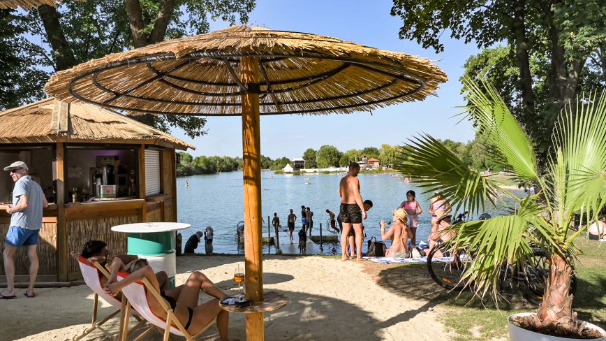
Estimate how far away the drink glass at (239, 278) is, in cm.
360.7
